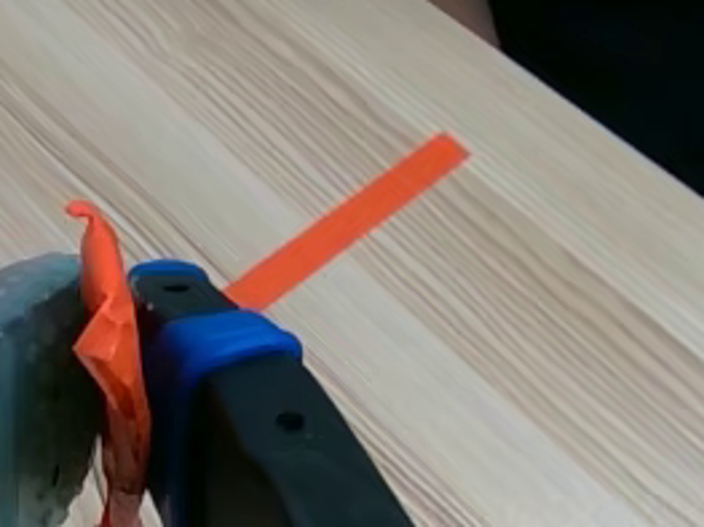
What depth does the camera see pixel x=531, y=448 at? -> About 44.9 centimeters from the camera.
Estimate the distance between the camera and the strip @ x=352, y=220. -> 50.4 centimeters, roughly.
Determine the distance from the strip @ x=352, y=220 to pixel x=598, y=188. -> Somewhere around 12.2 centimeters.
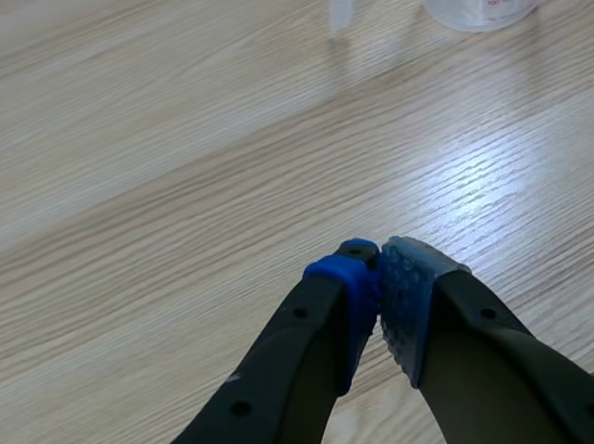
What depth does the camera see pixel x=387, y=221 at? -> About 24.4 centimeters from the camera.
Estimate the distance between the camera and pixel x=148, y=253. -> 26.8 centimeters, roughly.
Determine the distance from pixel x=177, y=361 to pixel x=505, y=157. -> Somewhere around 19.1 centimeters.
